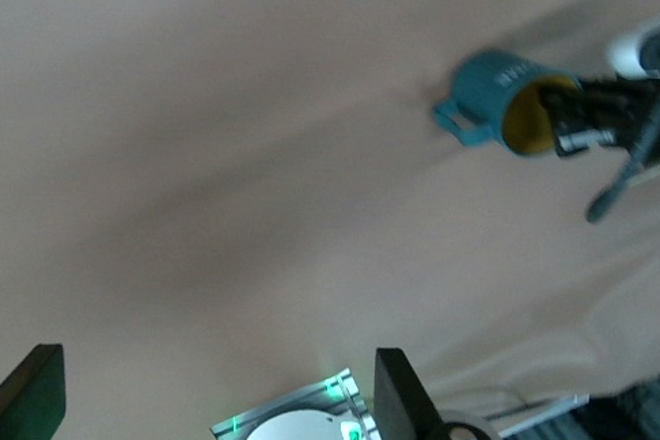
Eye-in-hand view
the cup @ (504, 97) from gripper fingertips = 38 centimeters
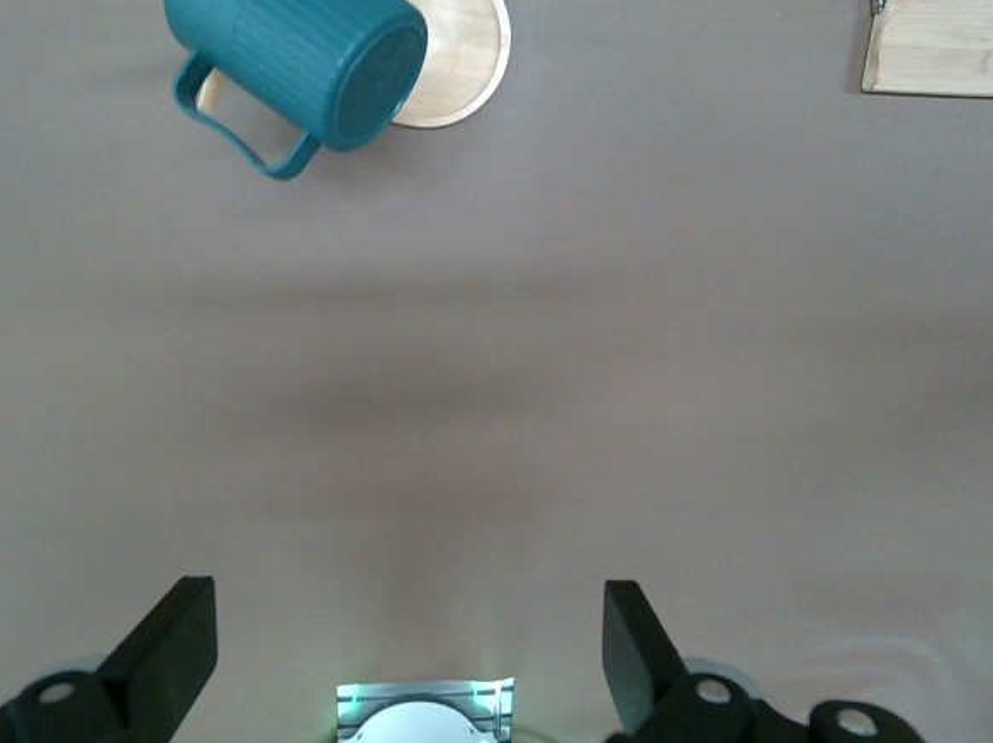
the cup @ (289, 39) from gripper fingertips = 23 centimeters
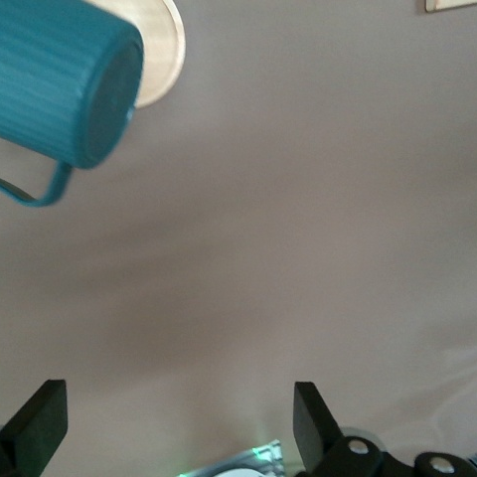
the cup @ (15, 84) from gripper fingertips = 15 centimeters
